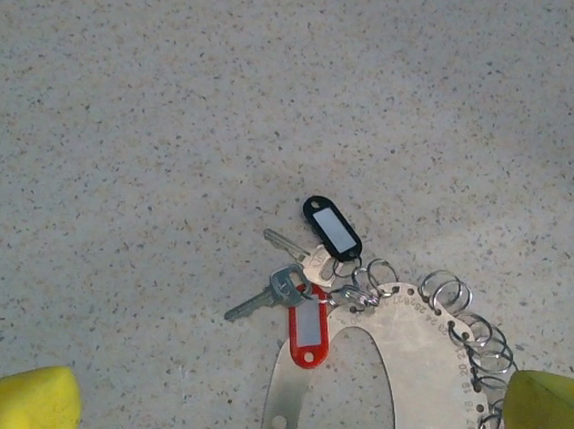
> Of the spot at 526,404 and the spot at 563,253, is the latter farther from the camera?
Yes.
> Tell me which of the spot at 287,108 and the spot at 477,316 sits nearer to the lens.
The spot at 477,316.
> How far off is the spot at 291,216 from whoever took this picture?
276 mm.
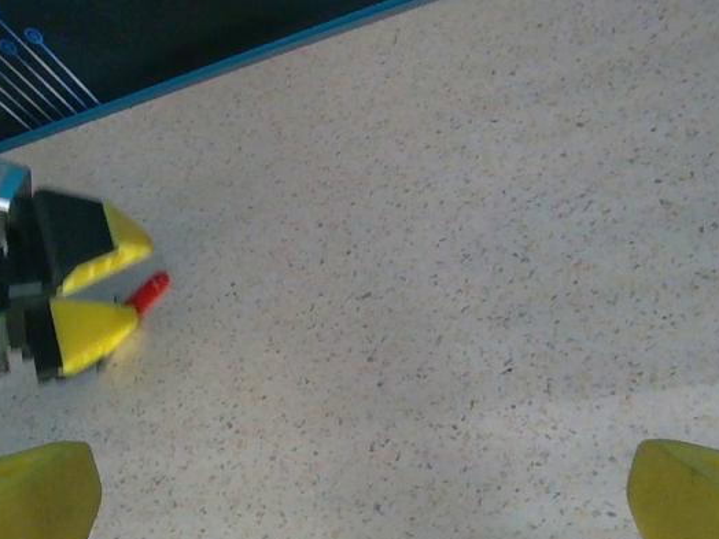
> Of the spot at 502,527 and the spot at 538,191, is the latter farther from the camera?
Yes.
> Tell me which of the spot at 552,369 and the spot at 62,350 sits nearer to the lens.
The spot at 552,369.
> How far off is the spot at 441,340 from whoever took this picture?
318 mm.
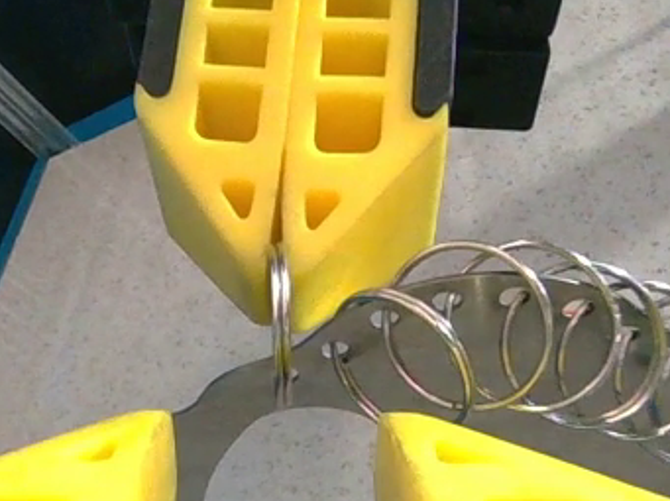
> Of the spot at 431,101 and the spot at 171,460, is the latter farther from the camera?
No.
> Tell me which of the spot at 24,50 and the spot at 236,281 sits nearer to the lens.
The spot at 236,281.
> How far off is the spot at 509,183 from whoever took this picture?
513 mm.
